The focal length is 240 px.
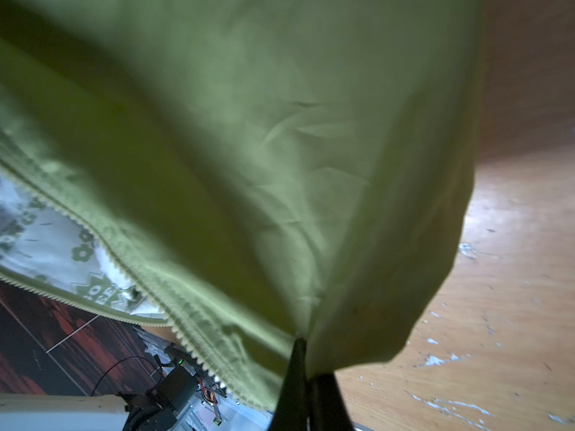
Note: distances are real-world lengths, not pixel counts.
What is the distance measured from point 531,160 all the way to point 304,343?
0.11m

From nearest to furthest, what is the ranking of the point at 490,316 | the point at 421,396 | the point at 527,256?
the point at 527,256 < the point at 490,316 < the point at 421,396

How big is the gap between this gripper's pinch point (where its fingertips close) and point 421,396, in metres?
0.15

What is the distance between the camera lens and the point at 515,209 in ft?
0.30

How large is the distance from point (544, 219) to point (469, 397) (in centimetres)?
13.1

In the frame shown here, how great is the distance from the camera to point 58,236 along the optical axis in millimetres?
244

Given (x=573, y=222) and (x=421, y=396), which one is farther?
(x=421, y=396)

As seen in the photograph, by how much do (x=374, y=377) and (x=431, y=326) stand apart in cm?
8.8

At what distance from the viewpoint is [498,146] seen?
3.43 inches

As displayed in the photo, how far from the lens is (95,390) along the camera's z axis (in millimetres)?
661

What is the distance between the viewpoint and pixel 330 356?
3.19 inches

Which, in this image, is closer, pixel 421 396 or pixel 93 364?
pixel 421 396

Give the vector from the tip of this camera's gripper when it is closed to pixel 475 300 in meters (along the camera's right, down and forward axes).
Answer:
(0.093, -0.007, 0.026)

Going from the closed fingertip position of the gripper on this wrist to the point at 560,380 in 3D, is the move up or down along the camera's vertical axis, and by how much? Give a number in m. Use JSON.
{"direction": "down", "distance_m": 0.030}

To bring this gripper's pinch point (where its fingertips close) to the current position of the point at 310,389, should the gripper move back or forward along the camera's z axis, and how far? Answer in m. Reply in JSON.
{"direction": "back", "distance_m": 0.026}

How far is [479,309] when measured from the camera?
0.12 m

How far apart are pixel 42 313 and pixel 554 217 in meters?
0.88

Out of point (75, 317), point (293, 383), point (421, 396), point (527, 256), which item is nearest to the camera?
point (293, 383)

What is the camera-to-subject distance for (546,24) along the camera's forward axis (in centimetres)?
6.7

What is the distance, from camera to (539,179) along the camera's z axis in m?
0.08

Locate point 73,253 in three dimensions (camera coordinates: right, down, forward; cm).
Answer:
(-20.5, 3.4, 25.1)

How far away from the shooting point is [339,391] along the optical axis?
0.219 ft

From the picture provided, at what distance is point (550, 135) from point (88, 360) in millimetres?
910

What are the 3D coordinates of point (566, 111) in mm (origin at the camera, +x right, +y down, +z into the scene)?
(94, -33, 73)

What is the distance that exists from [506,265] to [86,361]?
88.1 centimetres

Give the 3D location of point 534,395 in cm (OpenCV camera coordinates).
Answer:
(14.0, 9.6, 12.5)

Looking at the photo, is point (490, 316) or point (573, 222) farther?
point (490, 316)
